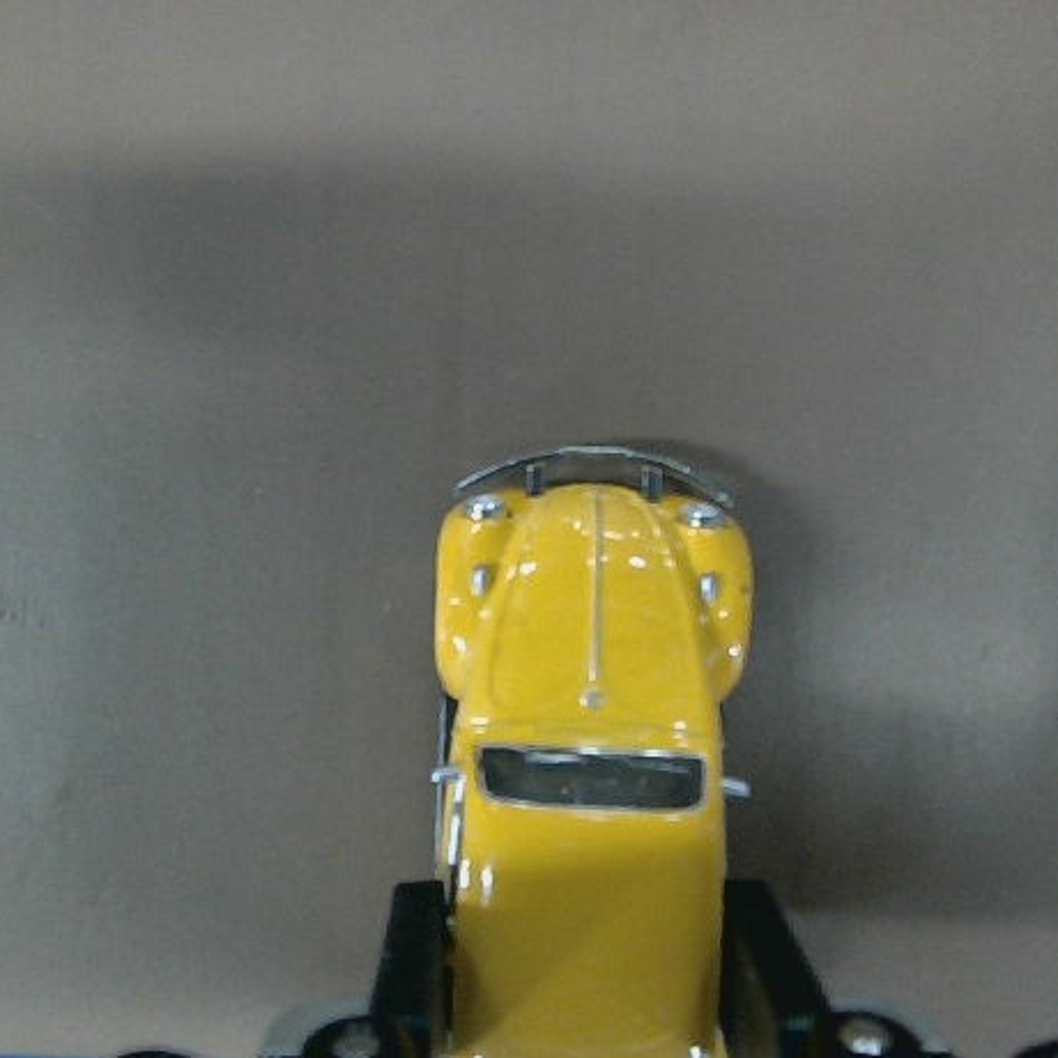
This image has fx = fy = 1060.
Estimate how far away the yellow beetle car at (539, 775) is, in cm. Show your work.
Physical size ≈ 4.0 cm
Edges: (435, 775), (723, 775)
Size in pixels = 723 - 435 = 288 px
Distance from the camera = focal length × physical size / size in pixels = 1060 × 4.0 / 288 = 14.7 cm
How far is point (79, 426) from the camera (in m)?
0.183
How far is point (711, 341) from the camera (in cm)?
18.0
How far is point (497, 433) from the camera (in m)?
0.181
